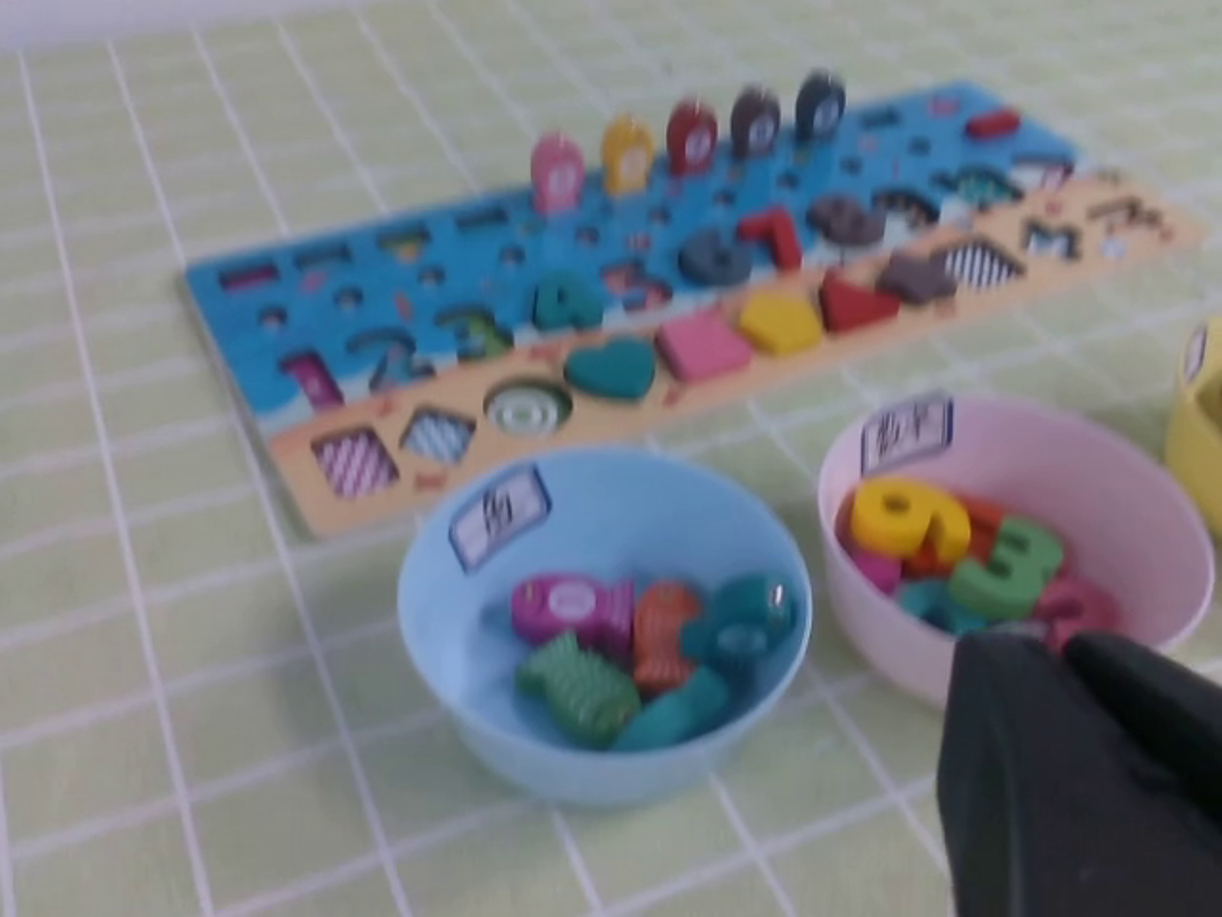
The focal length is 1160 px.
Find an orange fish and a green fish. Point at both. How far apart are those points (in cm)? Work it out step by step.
Orange fish: pixel (669, 606), depth ~ 37.0 cm
Green fish: pixel (592, 698), depth ~ 34.4 cm
Difference in the image plane ~ 3.4 cm
Depth difference = 37.0 - 34.4 = 2.6 cm
Straight-line distance = sqrt(difference in the image plane**2 + depth difference**2) = sqrt(3.4**2 + 2.6**2) = 4.3 cm
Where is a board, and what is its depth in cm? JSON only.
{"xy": [392, 367], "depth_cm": 46.5}
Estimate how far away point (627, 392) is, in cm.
45.3
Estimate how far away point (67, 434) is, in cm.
43.6
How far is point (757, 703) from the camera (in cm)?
33.1
